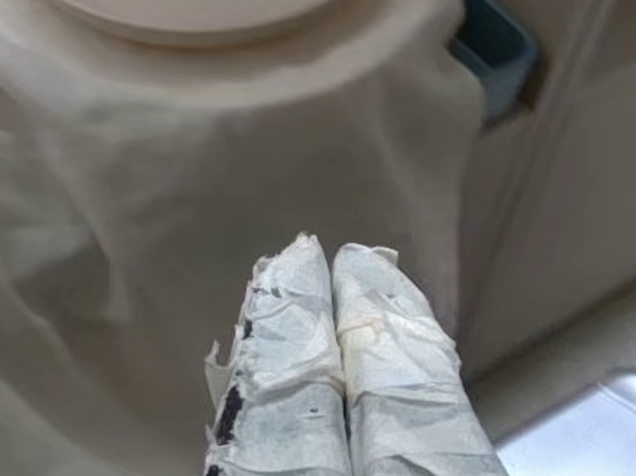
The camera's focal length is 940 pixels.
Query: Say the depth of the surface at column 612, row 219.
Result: 78.0 cm
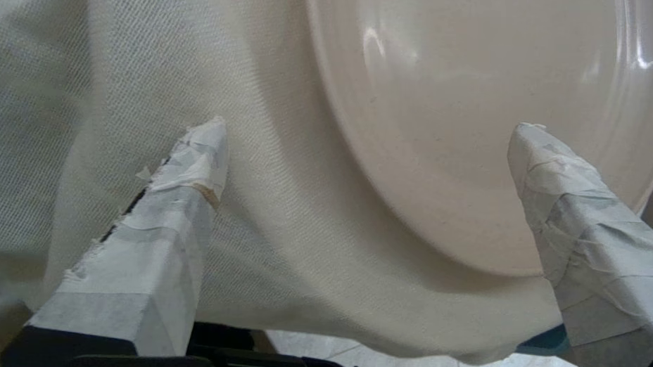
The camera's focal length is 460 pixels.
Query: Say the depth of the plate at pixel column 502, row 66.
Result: 18.5 cm
